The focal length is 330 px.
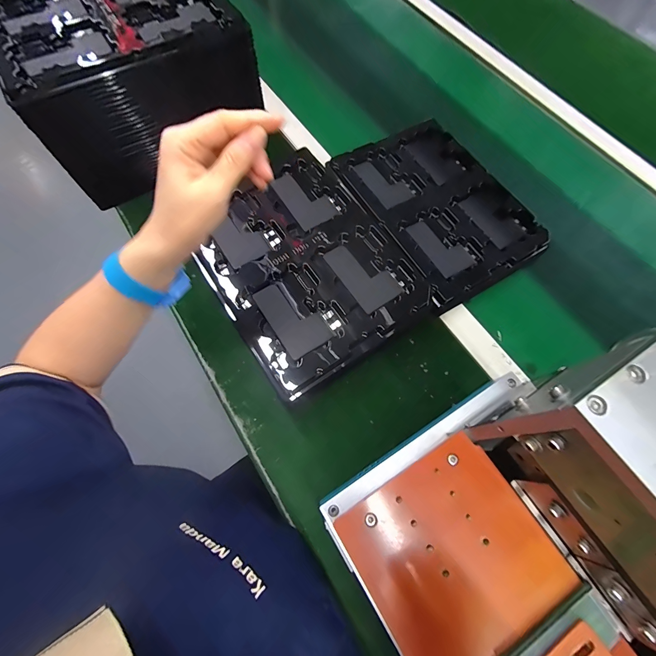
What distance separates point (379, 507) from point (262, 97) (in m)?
0.573

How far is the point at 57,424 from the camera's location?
0.832ft

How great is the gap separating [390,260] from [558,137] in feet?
1.395

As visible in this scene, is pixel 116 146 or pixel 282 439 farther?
pixel 116 146

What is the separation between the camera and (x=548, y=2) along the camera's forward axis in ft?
2.444

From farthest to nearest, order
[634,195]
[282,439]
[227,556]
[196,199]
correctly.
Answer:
1. [634,195]
2. [282,439]
3. [196,199]
4. [227,556]

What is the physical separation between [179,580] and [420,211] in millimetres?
481

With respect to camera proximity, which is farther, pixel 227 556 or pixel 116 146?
pixel 116 146

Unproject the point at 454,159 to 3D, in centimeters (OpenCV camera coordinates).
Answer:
(20.4, -27.1, 52.9)

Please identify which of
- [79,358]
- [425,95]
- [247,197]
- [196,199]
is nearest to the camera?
[196,199]

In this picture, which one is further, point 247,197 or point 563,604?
point 247,197

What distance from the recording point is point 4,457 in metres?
0.212

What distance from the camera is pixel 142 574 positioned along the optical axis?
0.632ft

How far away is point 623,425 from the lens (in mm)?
161

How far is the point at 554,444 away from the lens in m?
0.190

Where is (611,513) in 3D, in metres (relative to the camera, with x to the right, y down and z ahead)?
(0.160, 0.105, 0.186)

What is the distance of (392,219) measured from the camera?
0.470 meters

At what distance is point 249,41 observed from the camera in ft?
1.439

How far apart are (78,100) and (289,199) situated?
0.270 metres

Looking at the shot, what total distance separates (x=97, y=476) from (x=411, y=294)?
0.336 m

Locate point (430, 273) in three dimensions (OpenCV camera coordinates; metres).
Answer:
(0.135, -0.072, 0.434)

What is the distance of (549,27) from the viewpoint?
0.750 metres

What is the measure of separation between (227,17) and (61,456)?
52.0 cm
